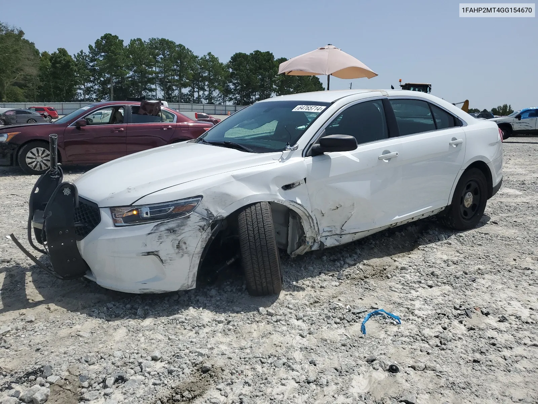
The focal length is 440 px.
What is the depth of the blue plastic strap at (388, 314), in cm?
312.3
